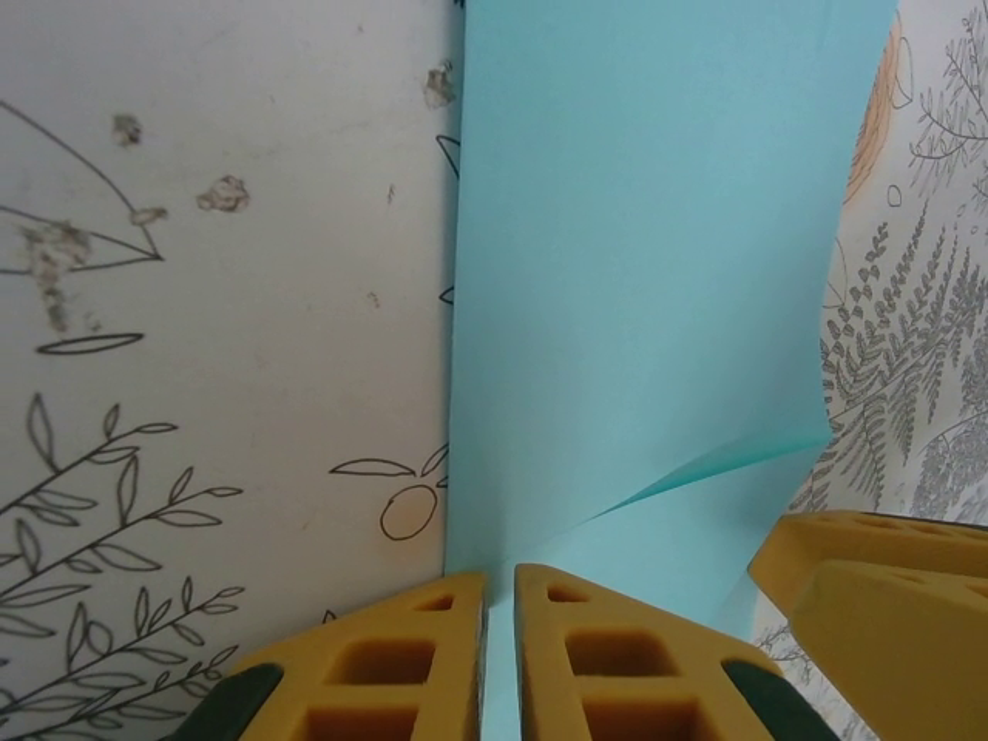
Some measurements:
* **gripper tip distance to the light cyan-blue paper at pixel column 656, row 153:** 0.071 meters
